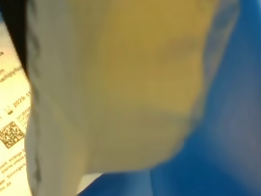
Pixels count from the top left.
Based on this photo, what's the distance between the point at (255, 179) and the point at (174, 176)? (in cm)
approximately 6.1 centimeters
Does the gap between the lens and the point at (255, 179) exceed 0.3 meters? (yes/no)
no
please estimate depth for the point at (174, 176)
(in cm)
approximately 21.6 centimeters
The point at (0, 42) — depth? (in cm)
approximately 24.8 centimeters
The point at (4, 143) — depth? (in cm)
approximately 22.2 centimeters
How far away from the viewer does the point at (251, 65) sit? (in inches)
approximately 6.2 inches
